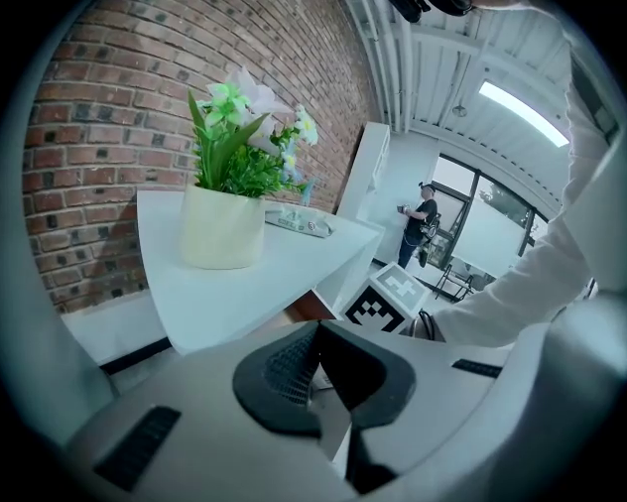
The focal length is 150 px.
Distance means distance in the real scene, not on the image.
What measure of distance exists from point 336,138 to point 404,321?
1460 mm

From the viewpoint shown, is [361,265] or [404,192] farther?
[404,192]

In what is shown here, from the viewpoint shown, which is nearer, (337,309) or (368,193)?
(337,309)

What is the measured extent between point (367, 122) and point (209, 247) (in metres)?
2.036

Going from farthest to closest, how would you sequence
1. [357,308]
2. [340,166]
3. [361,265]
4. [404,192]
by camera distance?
1. [404,192]
2. [361,265]
3. [340,166]
4. [357,308]

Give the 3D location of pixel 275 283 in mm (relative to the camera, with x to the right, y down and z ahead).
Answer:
(-41, 35, 156)

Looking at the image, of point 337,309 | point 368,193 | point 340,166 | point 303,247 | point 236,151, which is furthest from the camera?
point 368,193

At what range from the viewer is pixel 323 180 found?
1.262m

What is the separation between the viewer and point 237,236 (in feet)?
0.458

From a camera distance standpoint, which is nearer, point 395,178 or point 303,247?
point 303,247

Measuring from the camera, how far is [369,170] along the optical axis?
1.479m

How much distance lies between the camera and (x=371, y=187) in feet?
6.075

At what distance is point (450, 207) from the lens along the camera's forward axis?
218.5 cm

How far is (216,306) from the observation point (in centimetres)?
10.1

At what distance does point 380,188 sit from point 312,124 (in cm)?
282.6

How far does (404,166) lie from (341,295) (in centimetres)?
250.7

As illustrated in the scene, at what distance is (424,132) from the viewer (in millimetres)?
1855

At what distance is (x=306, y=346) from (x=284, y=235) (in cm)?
25.4

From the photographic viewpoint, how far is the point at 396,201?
240.2cm

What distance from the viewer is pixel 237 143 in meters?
0.095

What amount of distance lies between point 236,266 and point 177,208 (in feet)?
0.881

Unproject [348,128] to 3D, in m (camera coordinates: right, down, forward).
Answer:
(0.341, -1.195, 1.202)

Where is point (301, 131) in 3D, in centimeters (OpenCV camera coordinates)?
(-1.0, -9.6, 10.1)
